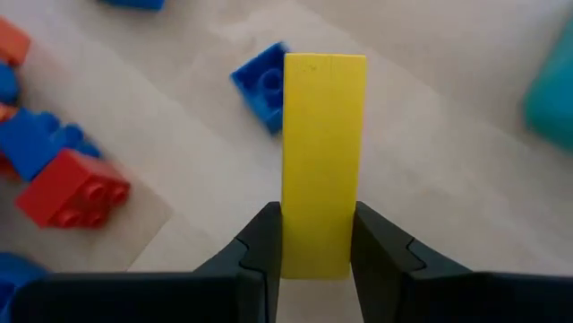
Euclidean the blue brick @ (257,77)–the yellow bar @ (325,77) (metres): 0.072
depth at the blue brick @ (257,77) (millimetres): 148
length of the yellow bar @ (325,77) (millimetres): 70
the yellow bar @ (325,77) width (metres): 0.023
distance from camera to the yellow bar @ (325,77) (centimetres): 8.4
